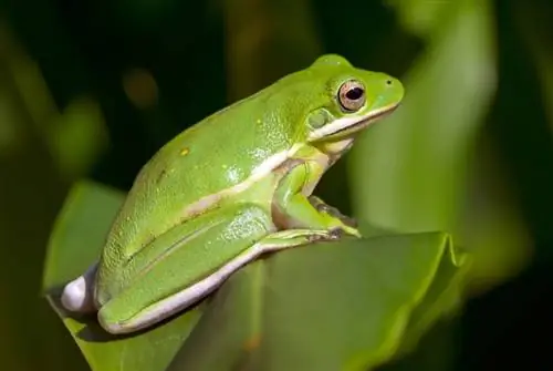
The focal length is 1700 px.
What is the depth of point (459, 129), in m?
0.239
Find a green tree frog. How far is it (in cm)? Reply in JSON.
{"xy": [230, 194], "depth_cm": 22.7}
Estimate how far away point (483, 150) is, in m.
0.247
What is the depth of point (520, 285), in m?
0.229
